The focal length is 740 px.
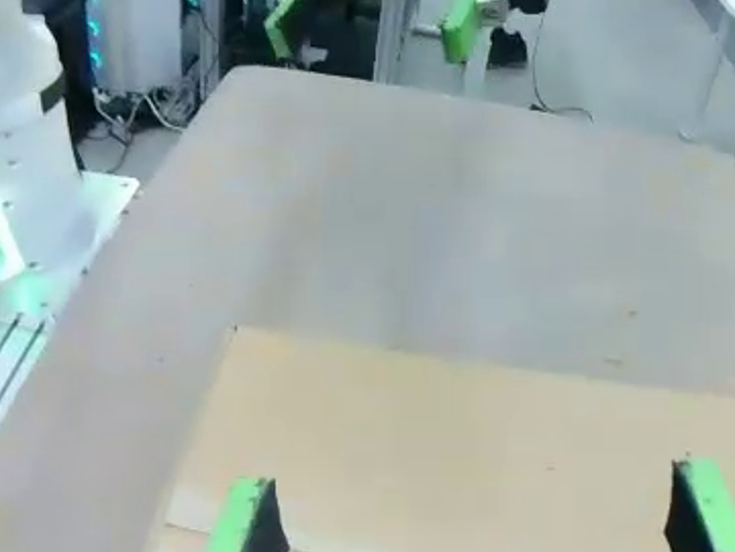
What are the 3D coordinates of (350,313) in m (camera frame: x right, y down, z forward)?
(-0.013, 0.027, 0.536)

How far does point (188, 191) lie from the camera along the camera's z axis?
0.629 metres

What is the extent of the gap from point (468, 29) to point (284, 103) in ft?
1.445

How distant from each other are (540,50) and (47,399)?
2880mm

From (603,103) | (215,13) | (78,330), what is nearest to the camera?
(78,330)

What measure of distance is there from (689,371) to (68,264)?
59.3 cm

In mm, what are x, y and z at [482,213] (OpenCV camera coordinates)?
(99, -54, 635)

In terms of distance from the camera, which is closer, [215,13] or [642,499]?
[642,499]

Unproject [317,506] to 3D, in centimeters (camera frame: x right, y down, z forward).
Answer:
(-2.3, 9.8, 30.7)

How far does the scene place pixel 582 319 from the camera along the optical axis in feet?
1.792

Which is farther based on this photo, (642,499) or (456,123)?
(456,123)

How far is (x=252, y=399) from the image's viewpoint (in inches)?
13.78

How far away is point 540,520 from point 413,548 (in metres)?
0.058

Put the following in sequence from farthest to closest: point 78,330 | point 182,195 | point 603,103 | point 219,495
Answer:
point 603,103, point 182,195, point 78,330, point 219,495

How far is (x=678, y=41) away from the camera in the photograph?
129.12 inches

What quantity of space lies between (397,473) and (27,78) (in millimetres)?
511

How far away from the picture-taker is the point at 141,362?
0.485m

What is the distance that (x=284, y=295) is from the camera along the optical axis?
1.784 feet

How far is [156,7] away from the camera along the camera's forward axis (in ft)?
7.017

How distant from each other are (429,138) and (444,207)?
0.117 metres

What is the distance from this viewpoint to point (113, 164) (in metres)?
2.164

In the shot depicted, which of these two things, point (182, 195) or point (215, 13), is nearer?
point (182, 195)

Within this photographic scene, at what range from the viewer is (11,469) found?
41.2 centimetres
